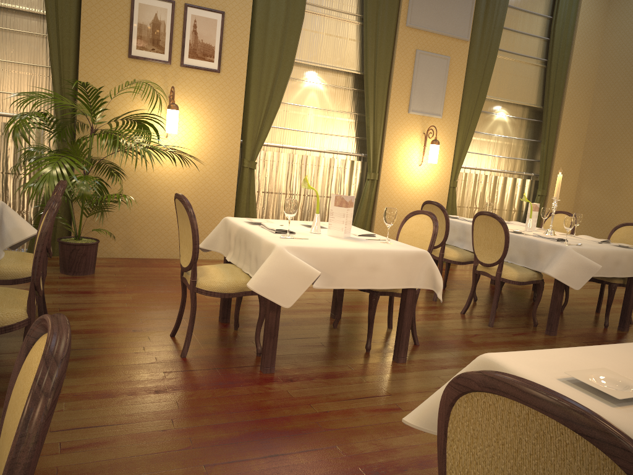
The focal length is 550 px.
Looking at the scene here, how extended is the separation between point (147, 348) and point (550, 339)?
314 cm

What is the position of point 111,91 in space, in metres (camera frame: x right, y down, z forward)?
(-2.01, -1.43, 5.38)

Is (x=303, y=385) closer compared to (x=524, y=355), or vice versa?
(x=524, y=355)

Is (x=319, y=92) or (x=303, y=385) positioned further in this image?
(x=319, y=92)

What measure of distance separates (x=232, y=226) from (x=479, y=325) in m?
2.30

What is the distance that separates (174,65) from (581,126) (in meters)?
5.96

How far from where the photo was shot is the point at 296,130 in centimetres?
646

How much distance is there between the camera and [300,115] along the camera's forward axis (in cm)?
650

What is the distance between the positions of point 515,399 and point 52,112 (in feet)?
18.4

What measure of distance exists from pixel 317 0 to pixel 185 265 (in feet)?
13.7

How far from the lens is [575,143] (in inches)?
321

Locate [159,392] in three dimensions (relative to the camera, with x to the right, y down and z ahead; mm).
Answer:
(-794, 781, 2766)

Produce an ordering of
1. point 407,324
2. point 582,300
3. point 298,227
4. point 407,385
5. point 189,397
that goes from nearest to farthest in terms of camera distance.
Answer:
point 189,397 → point 407,385 → point 407,324 → point 298,227 → point 582,300

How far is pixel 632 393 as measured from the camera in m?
1.32

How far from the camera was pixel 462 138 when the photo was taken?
7291mm

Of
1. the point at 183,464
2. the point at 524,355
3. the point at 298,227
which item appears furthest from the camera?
the point at 298,227

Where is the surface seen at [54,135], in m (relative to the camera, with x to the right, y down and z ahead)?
(-2.36, -0.92, 4.94)

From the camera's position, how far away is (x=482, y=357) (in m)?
1.55

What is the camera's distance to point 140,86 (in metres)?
5.38

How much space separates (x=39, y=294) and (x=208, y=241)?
161 cm

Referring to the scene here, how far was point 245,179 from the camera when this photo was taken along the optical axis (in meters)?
6.14

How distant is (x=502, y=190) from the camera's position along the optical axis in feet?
26.1
